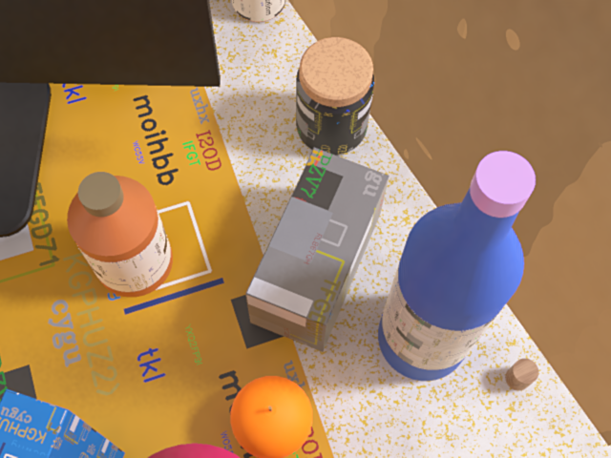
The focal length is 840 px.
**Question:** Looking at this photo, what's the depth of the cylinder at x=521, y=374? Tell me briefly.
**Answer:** 67 centimetres from the camera.

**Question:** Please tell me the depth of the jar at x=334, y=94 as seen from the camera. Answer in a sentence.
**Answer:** Its depth is about 68 centimetres.

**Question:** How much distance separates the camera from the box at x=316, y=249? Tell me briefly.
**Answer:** About 65 centimetres from the camera.

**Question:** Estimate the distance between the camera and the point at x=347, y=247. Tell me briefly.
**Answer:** Looks like 65 centimetres.

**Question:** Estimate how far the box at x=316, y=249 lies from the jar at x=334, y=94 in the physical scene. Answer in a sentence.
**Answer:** I get 13 centimetres.

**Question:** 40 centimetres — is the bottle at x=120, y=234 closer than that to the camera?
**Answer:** no

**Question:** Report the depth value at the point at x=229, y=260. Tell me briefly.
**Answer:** Roughly 73 centimetres.

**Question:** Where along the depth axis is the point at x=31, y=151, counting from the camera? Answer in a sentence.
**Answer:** I'd say 76 centimetres.

